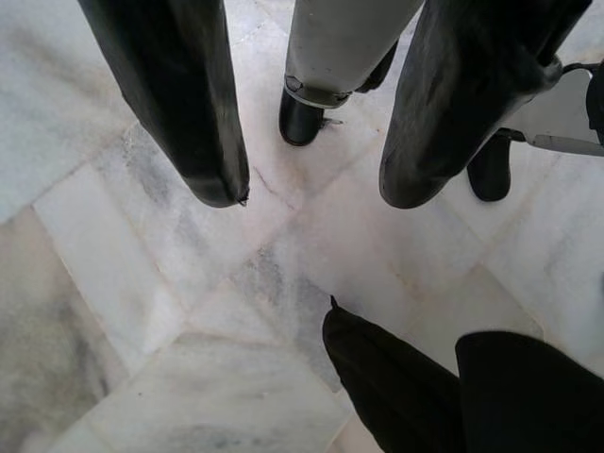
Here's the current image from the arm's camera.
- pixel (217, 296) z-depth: 60 centimeters
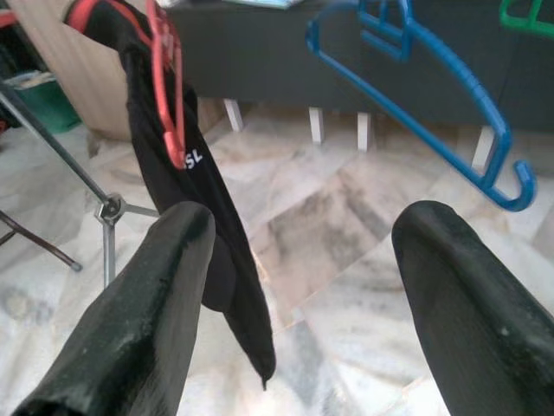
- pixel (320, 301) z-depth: 90 centimeters
